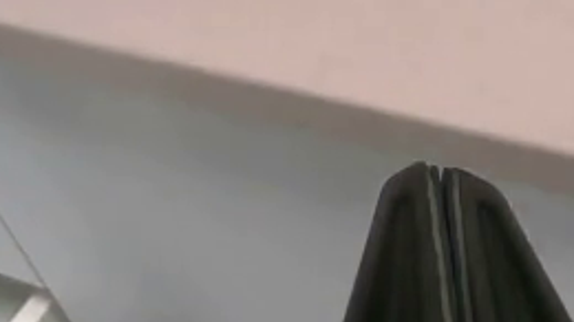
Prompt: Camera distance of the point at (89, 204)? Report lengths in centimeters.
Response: 31.9 cm.

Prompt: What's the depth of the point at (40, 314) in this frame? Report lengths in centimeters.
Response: 46.5 cm.

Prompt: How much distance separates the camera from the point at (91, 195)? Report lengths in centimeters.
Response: 31.3 cm.

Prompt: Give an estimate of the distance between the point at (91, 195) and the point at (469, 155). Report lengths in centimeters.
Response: 17.7 cm.

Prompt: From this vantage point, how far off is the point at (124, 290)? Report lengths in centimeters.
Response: 37.8 cm.

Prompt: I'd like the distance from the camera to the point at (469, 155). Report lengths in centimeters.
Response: 19.5 cm.

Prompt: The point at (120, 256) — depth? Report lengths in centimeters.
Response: 34.7 cm.

